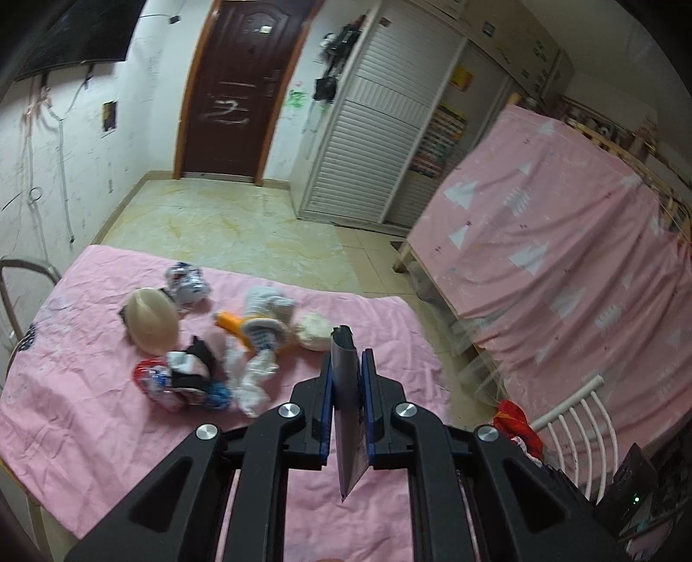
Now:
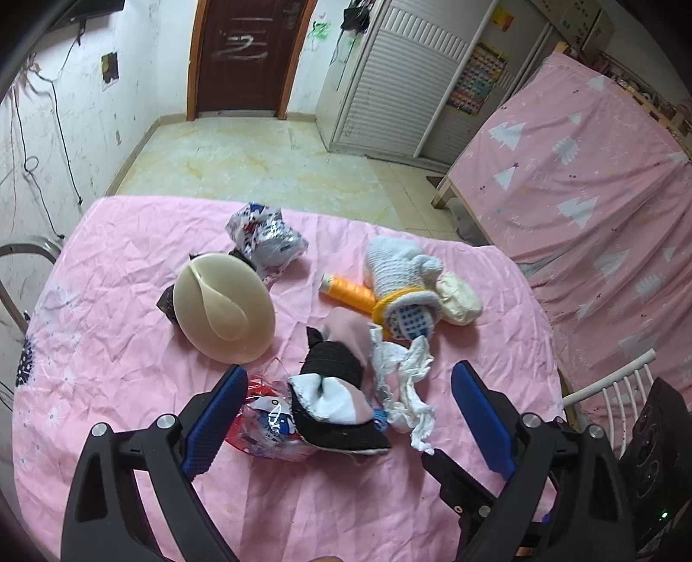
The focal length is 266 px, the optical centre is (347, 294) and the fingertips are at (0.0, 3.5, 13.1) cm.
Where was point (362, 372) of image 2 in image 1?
[214, 360]
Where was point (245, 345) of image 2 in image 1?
[161, 343]
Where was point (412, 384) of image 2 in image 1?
[252, 377]
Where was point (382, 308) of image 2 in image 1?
[240, 328]
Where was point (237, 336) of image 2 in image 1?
[152, 331]
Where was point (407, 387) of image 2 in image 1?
[244, 376]
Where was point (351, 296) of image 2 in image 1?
[231, 323]
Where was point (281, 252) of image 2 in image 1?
[193, 293]
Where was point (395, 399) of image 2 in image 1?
[237, 384]
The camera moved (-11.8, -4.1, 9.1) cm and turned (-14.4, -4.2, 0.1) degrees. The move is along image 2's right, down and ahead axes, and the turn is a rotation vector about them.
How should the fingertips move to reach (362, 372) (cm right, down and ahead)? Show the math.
Match in image 1: (214, 360)
Lens distortion: too large to triangulate
Estimated depth ~ 14.9 cm
Right of the camera = (x - centre x) * depth / focal length = (362 - 347) * 14.9 / 266 = 0.8 cm
Down from the camera = (y - centre y) * depth / focal length = (372 - 294) * 14.9 / 266 = 4.4 cm
From the fingertips = (right, down, depth) - fingertips = (0.8, 4.4, 14.9) - (0.0, 3.5, 13.1) = (0.8, 0.9, 1.8) cm
Between the fingers? no
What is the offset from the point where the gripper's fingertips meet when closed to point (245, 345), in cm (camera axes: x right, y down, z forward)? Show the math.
Match in image 1: (161, 343)
Lens distortion: too large to triangulate
Estimated depth ~ 15.0 cm
Right of the camera ~ -6.1 cm
Down from the camera ~ 3.0 cm
From the fingertips = (right, down, depth) - fingertips = (-6.1, 3.0, 15.0) - (0.0, 3.5, 13.1) = (-6.1, -0.5, 1.9) cm
Between the fingers? no
